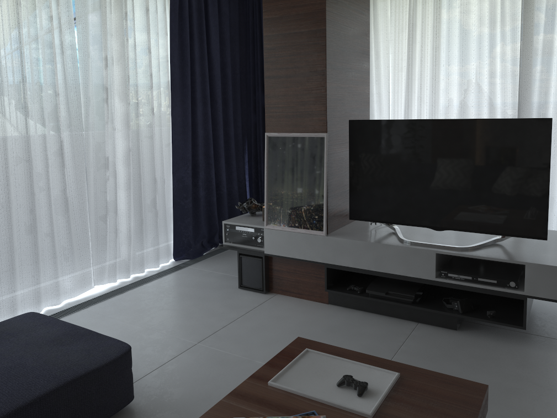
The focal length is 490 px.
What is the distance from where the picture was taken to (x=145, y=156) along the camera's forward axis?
164 inches

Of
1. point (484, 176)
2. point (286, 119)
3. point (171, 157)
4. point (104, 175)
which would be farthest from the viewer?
point (171, 157)

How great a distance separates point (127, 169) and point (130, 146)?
0.19m

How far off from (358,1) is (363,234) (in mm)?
1734

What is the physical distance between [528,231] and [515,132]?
0.58 meters

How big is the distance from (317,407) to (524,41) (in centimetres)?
344

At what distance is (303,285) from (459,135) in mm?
1501

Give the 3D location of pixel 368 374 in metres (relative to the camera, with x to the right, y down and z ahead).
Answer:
(0.34, 0.63, 1.93)

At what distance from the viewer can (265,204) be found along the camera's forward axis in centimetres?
358

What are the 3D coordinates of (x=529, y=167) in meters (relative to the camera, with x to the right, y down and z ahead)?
(1.45, -0.24, 2.80)

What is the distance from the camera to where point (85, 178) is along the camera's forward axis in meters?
3.65

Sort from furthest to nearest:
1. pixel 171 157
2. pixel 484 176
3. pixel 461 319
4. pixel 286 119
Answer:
pixel 171 157, pixel 286 119, pixel 461 319, pixel 484 176

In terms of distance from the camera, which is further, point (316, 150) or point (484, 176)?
point (316, 150)

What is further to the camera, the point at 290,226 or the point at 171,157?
the point at 171,157

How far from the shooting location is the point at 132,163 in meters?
4.05

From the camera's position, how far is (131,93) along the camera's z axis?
156 inches

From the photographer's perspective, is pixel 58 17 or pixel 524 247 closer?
pixel 524 247

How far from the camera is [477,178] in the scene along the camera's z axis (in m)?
2.96

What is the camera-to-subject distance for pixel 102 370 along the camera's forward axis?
7.08ft

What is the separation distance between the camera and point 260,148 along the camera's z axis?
17.3 ft

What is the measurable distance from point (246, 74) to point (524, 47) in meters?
2.70

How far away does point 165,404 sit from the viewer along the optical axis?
238cm

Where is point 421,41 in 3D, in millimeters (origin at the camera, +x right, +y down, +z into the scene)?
(1282, -1496, 4254)
